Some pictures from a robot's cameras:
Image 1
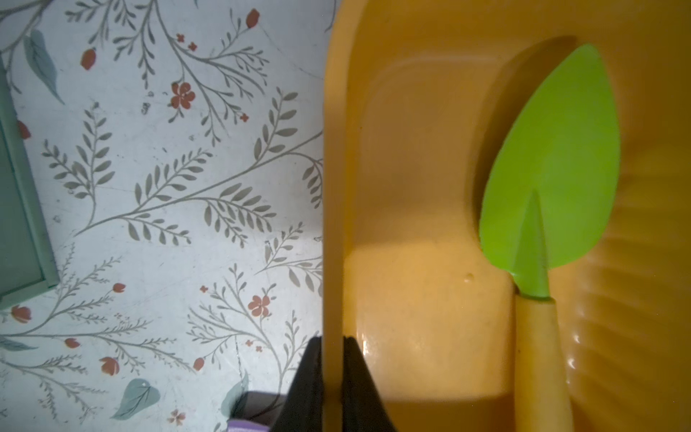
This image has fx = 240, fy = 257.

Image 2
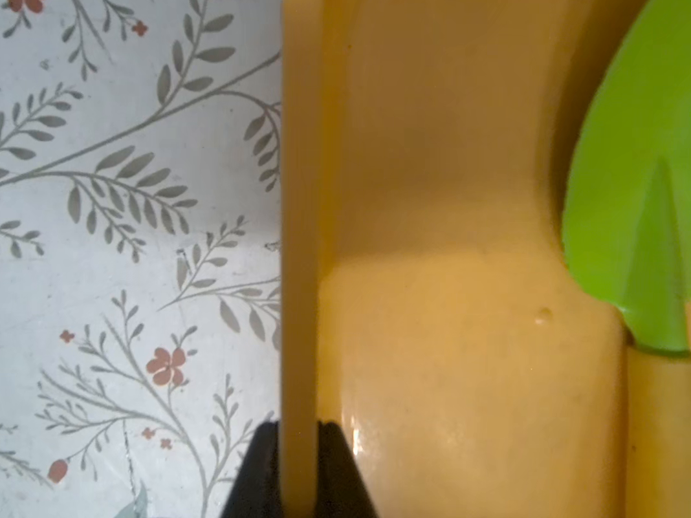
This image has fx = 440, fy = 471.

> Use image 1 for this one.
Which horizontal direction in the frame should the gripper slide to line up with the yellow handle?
Right.
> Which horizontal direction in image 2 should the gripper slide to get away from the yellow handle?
Left.
